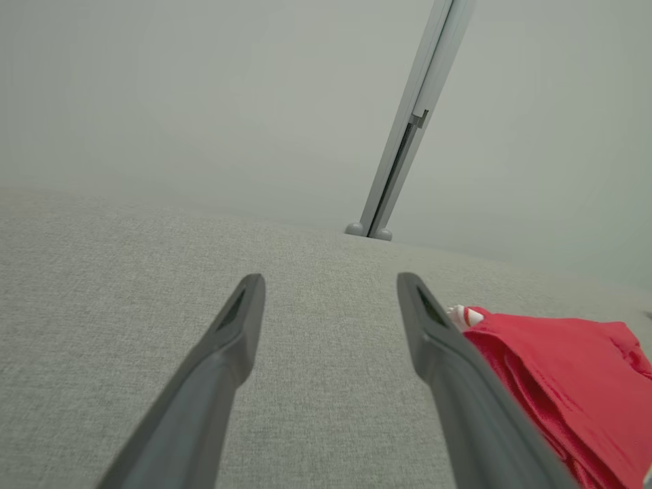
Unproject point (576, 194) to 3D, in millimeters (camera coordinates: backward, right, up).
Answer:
(-746, 588, 118)

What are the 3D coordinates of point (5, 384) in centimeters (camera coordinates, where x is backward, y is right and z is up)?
(-15.3, -15.3, -6.6)

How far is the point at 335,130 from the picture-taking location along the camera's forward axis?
0.625 metres

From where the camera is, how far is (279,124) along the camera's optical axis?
608 mm

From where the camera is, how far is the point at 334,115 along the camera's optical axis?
61.1 cm

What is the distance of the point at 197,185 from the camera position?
645mm

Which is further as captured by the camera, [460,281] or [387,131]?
[387,131]

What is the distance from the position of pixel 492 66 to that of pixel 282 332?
2.066ft

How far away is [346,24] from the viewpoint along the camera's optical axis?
544mm

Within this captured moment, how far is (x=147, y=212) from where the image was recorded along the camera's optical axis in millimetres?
340

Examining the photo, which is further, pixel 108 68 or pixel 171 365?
pixel 108 68

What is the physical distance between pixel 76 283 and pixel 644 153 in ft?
3.428

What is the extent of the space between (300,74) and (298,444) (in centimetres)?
56.6

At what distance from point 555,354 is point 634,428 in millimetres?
53

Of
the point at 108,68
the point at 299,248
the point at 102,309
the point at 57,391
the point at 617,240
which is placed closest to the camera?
the point at 57,391

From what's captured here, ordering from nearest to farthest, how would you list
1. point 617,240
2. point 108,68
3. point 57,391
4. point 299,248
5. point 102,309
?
point 57,391 < point 102,309 < point 299,248 < point 108,68 < point 617,240

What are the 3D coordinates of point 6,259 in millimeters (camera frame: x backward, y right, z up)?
(-229, -221, -10)

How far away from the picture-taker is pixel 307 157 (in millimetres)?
644

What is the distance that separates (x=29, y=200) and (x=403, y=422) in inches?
14.97

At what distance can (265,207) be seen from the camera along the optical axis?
0.684 m

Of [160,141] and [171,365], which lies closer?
[171,365]

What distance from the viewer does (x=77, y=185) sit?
61.6cm

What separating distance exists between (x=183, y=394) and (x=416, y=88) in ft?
2.159
